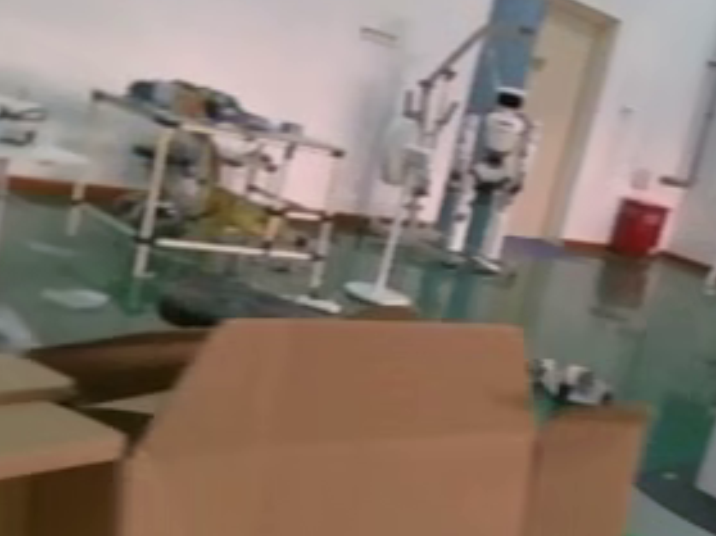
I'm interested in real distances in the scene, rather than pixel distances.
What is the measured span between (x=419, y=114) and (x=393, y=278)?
104.5 cm

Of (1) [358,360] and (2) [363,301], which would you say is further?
(2) [363,301]

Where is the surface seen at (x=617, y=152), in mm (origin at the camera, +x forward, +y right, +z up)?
(7714, 2022, 900)

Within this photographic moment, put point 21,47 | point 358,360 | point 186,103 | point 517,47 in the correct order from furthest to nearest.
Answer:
point 517,47
point 21,47
point 186,103
point 358,360

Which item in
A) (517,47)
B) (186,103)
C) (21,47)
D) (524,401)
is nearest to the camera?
(524,401)

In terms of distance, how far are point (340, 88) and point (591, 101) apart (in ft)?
7.337

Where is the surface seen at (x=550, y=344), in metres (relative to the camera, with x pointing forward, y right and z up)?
(5.136, 0.997, -0.397)

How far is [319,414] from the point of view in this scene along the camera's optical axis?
361mm

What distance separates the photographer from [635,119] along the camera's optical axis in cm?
773.6

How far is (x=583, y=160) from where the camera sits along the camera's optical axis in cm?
760.0

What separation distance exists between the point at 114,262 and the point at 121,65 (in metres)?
1.361

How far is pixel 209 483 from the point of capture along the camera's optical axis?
1.118ft

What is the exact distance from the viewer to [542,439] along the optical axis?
0.421 meters

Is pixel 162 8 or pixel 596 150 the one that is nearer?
pixel 162 8

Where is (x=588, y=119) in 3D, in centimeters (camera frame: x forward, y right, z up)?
(757.6, 176.6, 113.6)

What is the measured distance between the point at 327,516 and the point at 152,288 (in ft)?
13.672

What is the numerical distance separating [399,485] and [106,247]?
465.0cm

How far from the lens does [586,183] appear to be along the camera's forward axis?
764.8cm

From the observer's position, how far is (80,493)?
0.335 metres

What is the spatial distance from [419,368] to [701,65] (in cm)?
830.7

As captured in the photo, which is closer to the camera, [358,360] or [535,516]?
[358,360]

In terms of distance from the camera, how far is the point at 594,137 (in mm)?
7587

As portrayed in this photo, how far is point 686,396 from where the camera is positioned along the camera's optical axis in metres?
4.764
